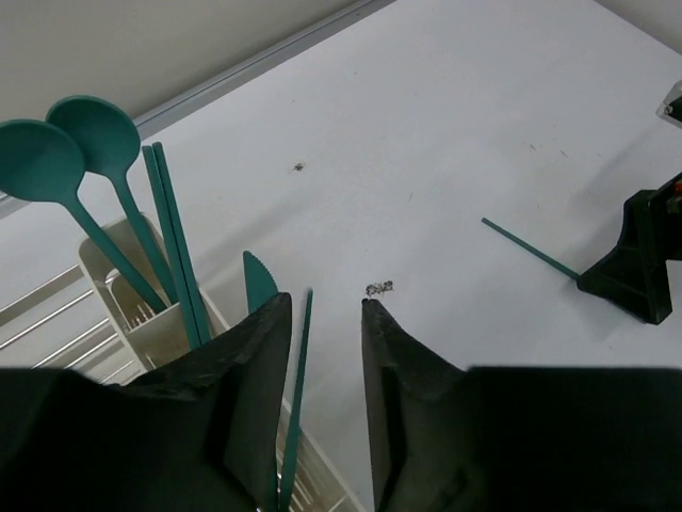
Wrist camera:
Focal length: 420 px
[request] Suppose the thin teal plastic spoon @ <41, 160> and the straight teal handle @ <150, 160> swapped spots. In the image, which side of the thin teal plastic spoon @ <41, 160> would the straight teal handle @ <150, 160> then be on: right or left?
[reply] Left
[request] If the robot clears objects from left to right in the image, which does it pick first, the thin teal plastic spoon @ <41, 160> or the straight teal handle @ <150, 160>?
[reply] The thin teal plastic spoon
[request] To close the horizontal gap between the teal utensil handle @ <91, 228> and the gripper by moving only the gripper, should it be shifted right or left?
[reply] Left
